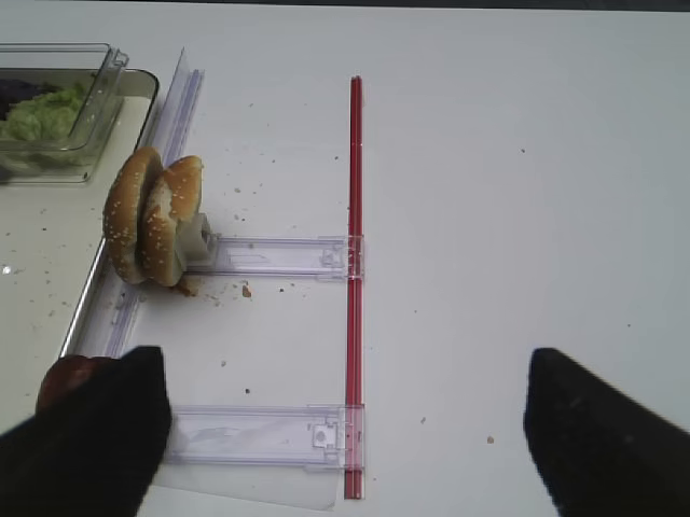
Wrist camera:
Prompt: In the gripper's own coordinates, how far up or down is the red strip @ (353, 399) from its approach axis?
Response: down: 5.8 in

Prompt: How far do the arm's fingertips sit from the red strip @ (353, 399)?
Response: about 9.3 in

